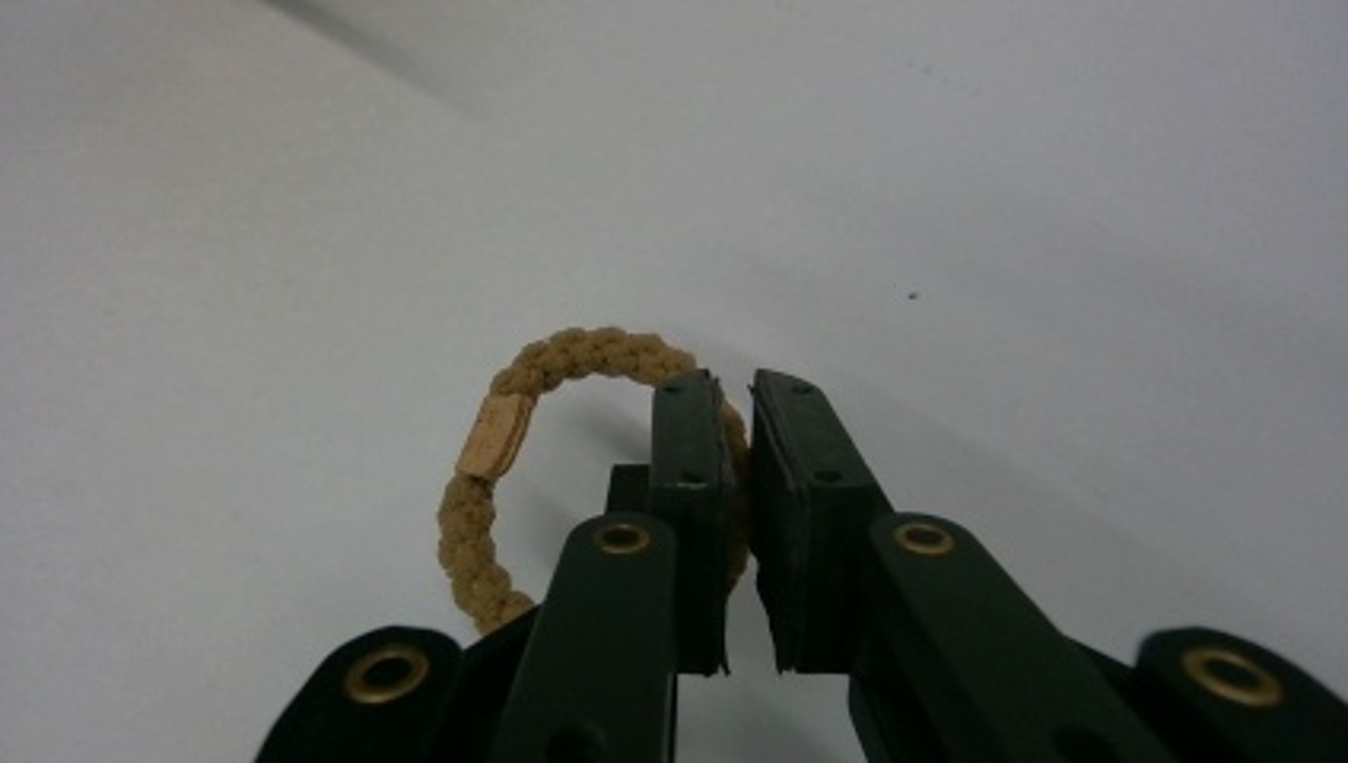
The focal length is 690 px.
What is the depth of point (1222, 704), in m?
0.052
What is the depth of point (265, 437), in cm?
15.6
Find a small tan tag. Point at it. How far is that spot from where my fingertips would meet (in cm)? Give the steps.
Where the fingertips would meet: pixel (727, 421), depth ≈ 11.2 cm
Small tan tag: pixel (507, 408), depth ≈ 10.5 cm
Ahead = object depth - fingertip depth = 10.5 - 11.2 = -0.7 cm
Right of the fingertips ≈ -3.4 cm
Down from the fingertips ≈ -0.2 cm
Total distance = √(ahead² + right² + down²) = √((-0.7)² + (-3.4)² + (-0.2)²) = 3.5 cm
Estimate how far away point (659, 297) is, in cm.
16.4
